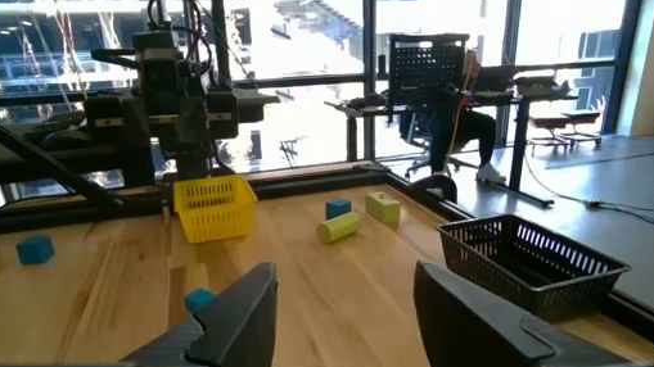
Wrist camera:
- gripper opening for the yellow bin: 10.2cm
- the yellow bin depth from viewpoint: 58.9cm
